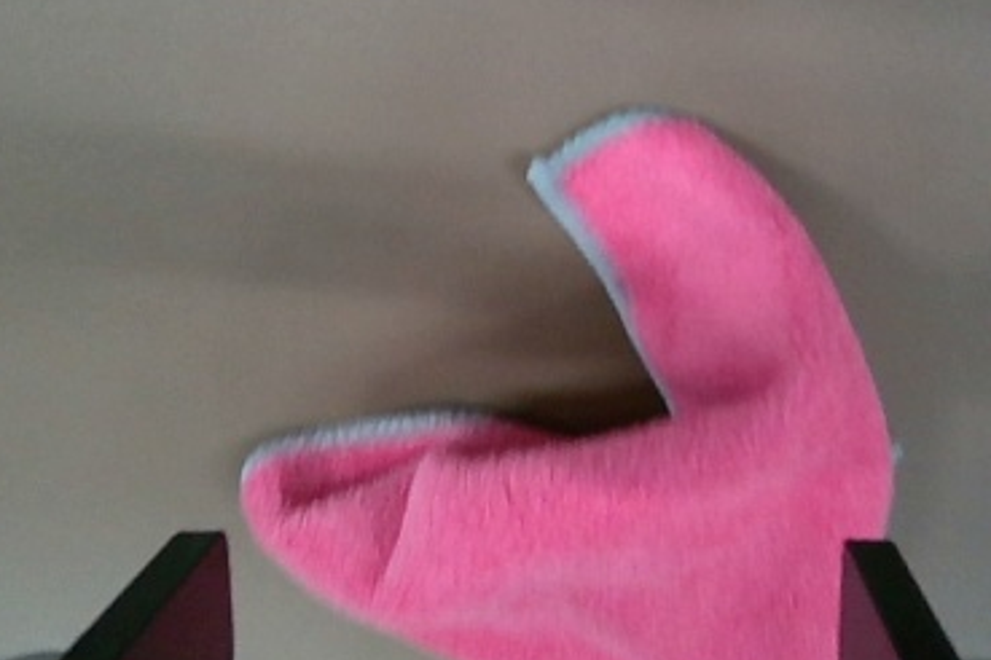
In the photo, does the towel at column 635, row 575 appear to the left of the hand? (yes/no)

No.

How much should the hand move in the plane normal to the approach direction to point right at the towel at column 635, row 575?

0.017m to the right and 0.043m down.

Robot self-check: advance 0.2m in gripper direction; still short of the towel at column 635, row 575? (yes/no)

No.

